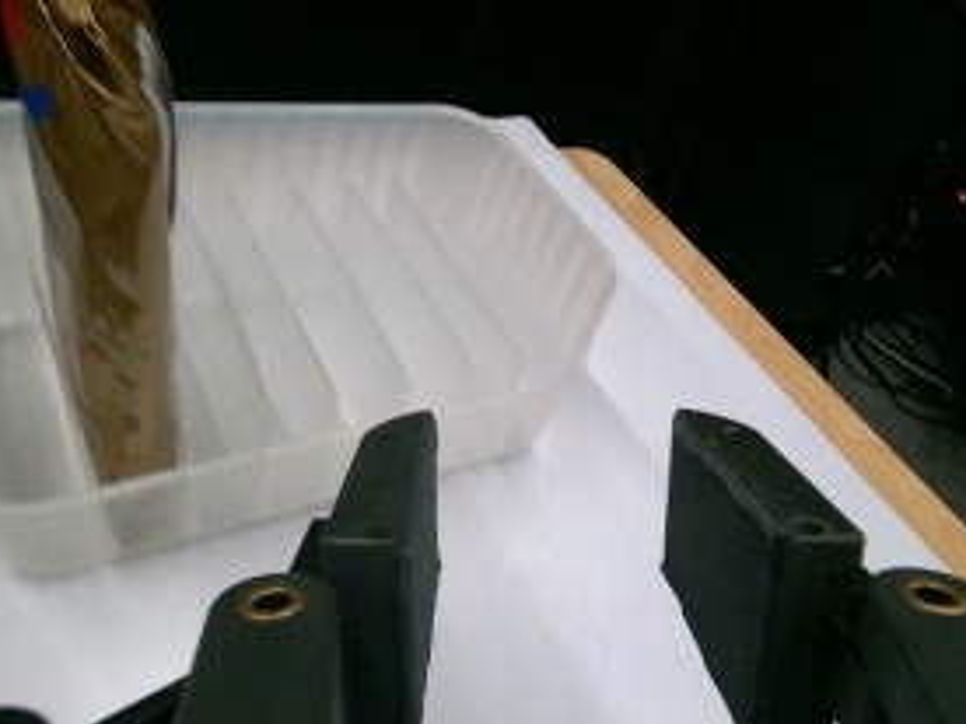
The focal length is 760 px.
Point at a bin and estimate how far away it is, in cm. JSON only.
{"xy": [449, 299], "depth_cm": 35.6}
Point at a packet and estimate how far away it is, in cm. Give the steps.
Location: (106, 264)
Edge pixels: (47, 243), (171, 220)
Apparent size = sqrt((171 - 47)**2 + (243 - 220)**2) = 126 px
Real size ~ 3.1 cm
Distance = focal length * real size / apparent size = 760 * 3.1 / 126 = 18.7 cm
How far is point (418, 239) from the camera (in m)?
0.366
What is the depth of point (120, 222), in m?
0.176
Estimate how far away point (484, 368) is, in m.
0.344
